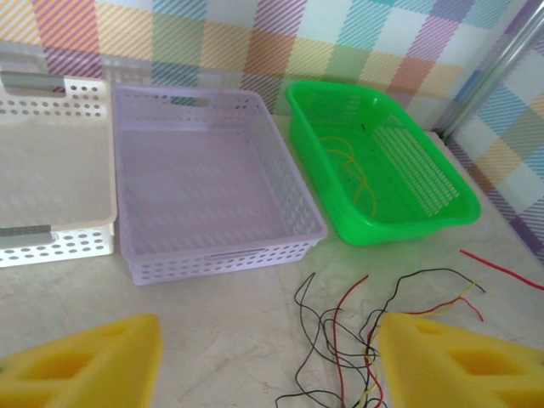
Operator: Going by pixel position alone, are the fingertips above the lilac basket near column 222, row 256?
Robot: No.
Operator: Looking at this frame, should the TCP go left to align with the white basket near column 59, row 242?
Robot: Yes.
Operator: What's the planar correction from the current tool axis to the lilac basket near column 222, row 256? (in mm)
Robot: 53 mm to the left, 155 mm down.
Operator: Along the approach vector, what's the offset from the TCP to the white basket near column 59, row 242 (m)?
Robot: 0.250 m.
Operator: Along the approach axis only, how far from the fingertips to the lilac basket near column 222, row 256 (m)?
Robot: 0.260 m.
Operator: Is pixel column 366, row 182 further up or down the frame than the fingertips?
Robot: Up.
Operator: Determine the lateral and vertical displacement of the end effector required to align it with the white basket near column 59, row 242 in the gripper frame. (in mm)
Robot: 235 mm to the left, 129 mm down.
